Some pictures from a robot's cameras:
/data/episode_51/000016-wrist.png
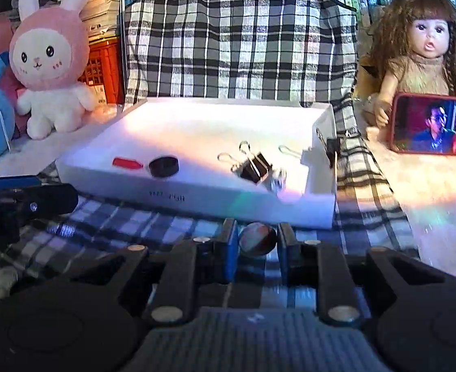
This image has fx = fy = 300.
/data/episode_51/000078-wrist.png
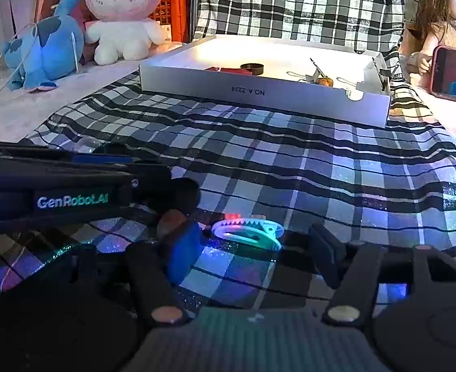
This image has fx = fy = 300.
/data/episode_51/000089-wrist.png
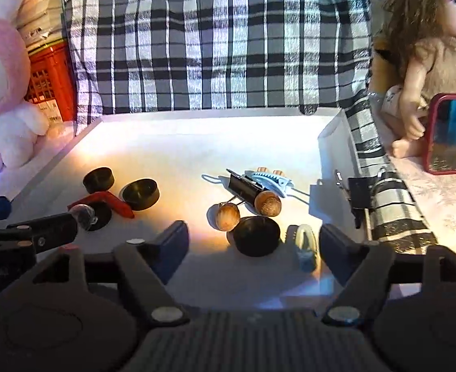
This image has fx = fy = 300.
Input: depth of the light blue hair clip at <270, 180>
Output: About 0.251 m.
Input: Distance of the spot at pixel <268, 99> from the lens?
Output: About 0.341 m.
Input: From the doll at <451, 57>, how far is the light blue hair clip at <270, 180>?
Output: About 0.243 m.
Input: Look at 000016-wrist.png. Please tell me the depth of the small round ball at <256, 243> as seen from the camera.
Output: About 0.129 m.
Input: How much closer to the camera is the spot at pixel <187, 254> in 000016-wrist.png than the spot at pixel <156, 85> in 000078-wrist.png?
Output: 0.271 m.
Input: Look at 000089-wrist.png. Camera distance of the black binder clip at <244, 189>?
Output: About 0.247 m.
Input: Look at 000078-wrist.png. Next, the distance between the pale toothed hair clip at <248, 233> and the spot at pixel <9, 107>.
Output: About 0.450 m.
